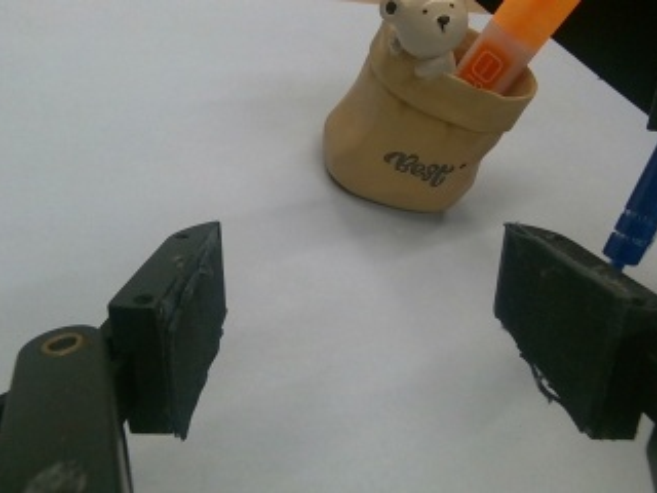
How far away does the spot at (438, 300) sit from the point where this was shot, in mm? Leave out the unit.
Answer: 211
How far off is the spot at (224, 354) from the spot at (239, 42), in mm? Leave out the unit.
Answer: 228
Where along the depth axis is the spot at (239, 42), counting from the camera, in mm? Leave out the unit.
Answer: 301
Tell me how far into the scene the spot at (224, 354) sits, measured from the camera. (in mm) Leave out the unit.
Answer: 160
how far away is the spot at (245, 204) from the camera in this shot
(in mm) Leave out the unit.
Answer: 210
